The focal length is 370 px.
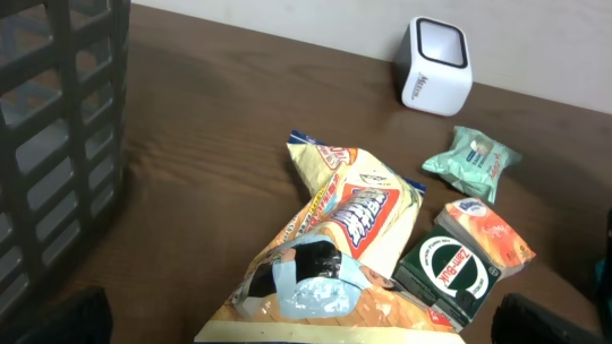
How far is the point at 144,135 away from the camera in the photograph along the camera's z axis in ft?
1.11

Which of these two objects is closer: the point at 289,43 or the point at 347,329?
the point at 347,329

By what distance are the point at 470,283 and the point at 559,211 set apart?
8.46 inches

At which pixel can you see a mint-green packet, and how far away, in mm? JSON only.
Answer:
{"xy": [470, 161], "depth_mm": 378}

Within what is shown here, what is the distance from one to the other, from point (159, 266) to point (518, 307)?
0.22m

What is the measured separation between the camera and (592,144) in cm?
55.2

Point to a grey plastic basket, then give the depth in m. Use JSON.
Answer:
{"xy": [27, 129], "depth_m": 0.137}

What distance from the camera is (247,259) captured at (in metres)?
0.27

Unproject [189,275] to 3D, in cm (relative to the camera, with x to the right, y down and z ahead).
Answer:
(-7.9, 7.0, 24.7)

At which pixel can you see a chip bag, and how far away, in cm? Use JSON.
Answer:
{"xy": [338, 264], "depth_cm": 18.8}

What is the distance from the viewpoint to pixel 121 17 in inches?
6.72

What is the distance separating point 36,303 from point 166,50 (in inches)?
13.41

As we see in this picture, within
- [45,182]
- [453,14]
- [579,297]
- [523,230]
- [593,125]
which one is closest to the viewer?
[45,182]

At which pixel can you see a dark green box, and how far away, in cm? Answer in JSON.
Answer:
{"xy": [455, 273], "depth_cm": 27.3}

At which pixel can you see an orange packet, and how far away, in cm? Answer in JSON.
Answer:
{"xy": [490, 232], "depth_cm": 30.9}

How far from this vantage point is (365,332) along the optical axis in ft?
0.60

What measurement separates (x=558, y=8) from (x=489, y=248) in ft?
1.48

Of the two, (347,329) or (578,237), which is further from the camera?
(578,237)

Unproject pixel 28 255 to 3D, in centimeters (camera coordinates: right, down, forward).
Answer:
(-12.9, 3.9, 17.0)

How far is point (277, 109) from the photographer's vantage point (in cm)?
42.2

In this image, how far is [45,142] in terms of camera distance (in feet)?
0.53

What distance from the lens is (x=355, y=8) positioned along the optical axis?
543 mm

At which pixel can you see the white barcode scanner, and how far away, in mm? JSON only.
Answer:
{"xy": [436, 66], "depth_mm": 460}
